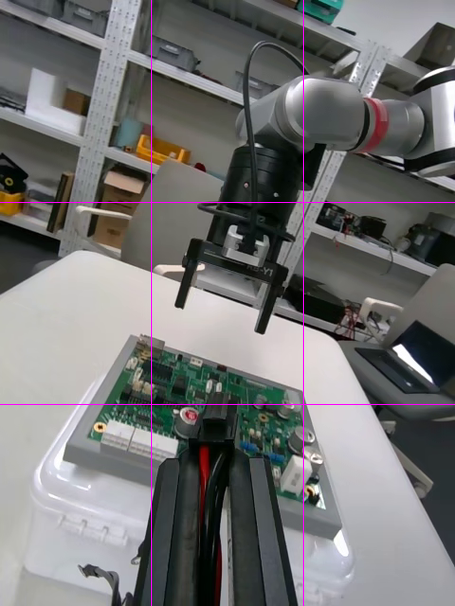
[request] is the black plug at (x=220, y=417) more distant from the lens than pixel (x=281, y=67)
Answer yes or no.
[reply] No.
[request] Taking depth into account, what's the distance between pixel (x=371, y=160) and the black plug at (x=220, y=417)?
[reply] Roughly 9.8ft.
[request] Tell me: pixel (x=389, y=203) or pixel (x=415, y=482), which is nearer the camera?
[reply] That's pixel (x=415, y=482).
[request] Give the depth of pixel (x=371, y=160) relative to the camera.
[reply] 8.8ft from the camera.
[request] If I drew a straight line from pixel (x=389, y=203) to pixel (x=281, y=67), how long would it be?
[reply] They're about 4.1ft apart.
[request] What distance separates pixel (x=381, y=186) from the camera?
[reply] It's 9.1ft away.
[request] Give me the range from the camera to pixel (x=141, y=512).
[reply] About 0.8ft.
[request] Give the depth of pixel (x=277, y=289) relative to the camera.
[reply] Approximately 1.4ft.
